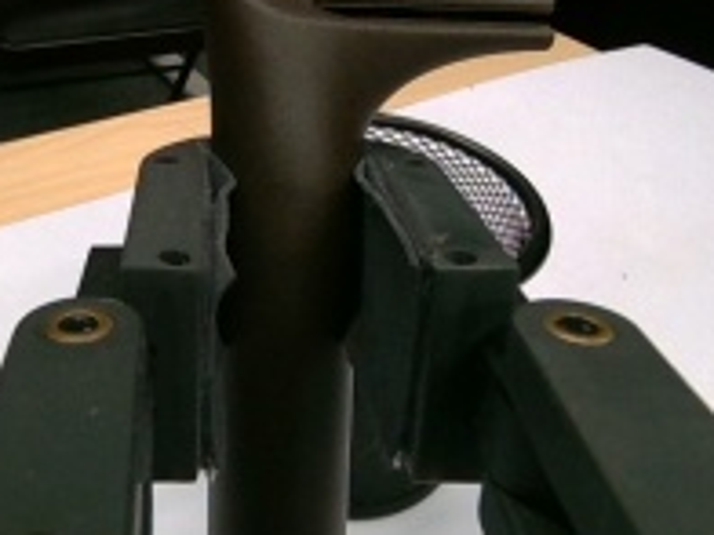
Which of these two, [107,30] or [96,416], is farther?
[107,30]

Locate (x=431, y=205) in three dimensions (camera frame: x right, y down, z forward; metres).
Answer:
(0.008, -0.007, 0.093)

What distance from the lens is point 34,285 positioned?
1.008 feet

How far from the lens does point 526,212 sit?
0.23 meters

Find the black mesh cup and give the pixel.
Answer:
(475,183)

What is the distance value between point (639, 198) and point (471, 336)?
39.0 centimetres

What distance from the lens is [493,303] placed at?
83 mm

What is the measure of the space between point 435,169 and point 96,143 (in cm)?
37.0

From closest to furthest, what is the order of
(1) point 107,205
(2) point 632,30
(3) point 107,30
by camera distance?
(1) point 107,205
(3) point 107,30
(2) point 632,30

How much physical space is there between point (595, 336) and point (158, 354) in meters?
0.04

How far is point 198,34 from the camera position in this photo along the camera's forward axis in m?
1.13

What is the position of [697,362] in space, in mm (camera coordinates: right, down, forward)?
(136, 37, 350)

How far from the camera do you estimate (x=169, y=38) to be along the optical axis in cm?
110.5

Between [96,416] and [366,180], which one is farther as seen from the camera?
[366,180]

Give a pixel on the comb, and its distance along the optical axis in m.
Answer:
[285, 136], 0.095 m

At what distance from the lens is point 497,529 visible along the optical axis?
8.3 centimetres

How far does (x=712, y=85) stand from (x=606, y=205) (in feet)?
0.69

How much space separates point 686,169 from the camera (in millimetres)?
481

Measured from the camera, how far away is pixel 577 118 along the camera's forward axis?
508mm
